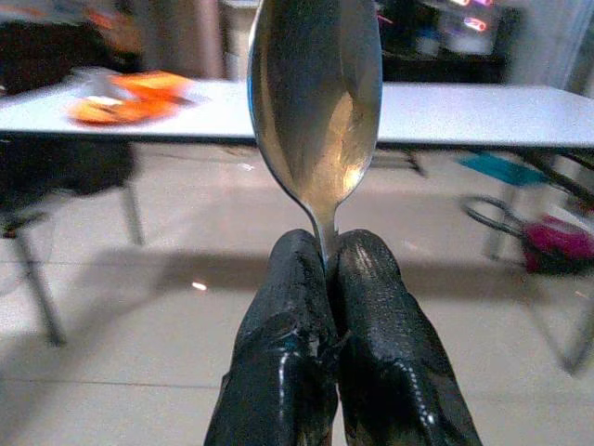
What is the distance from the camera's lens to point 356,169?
11.3 cm

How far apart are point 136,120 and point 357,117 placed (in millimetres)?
807

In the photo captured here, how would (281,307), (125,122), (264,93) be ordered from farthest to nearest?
(125,122)
(264,93)
(281,307)

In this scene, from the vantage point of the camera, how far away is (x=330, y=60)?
10.4 cm

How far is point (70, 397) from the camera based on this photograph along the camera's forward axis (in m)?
0.94

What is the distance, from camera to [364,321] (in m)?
0.06

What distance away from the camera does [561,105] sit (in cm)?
99.3

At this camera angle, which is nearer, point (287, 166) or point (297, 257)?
point (297, 257)

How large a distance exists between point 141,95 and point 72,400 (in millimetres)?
767

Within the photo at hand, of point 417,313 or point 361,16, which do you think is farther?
point 361,16

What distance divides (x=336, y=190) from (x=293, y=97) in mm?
28

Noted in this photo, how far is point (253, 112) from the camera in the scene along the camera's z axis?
98mm

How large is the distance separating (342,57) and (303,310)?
76 mm

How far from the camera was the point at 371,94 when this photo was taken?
11.4 cm

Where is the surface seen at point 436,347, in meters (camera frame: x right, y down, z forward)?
(0.023, 0.021, 0.062)

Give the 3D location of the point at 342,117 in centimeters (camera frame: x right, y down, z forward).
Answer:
(1.3, -2.9, 10.9)

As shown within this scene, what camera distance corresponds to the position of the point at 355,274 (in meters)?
0.07

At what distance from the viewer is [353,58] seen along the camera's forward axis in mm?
108

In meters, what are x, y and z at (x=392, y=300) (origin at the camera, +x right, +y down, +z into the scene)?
(0.017, 0.015, 0.068)

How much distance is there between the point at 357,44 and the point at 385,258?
0.208 ft

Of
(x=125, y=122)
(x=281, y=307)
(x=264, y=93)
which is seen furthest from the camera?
(x=125, y=122)

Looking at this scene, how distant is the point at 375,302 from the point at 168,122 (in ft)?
2.73
